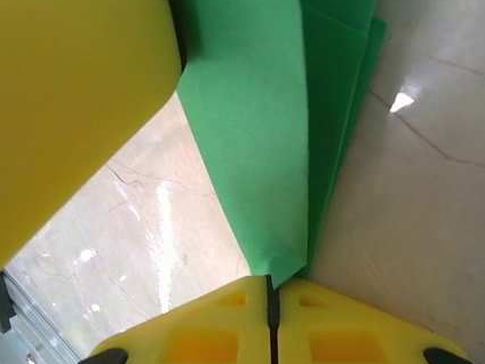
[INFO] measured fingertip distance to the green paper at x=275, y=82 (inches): 2.1
